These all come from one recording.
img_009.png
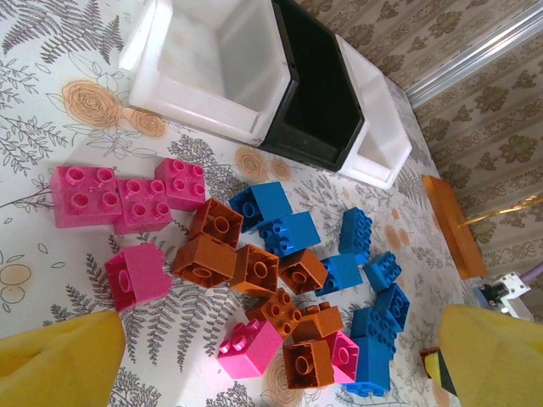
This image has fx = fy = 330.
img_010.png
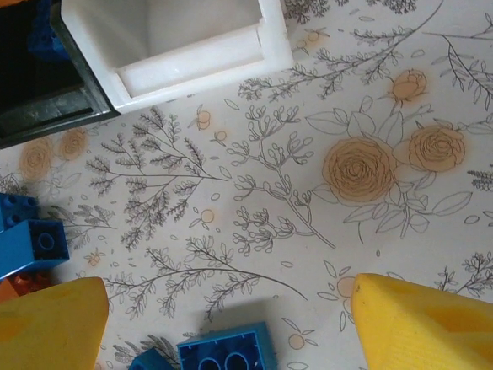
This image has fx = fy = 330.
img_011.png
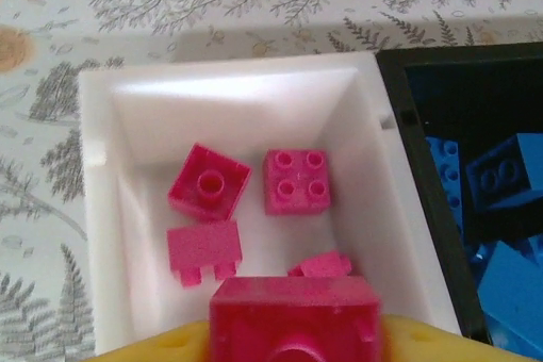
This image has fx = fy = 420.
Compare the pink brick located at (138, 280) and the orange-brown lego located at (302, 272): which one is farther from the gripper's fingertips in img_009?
orange-brown lego
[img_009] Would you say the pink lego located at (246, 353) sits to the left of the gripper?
Yep
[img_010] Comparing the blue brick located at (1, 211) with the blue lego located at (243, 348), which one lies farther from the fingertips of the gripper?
blue brick
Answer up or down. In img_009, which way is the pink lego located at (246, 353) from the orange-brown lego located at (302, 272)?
down
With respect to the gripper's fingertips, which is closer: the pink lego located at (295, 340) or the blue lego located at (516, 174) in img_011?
pink lego
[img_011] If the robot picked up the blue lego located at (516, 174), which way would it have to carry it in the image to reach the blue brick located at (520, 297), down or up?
down
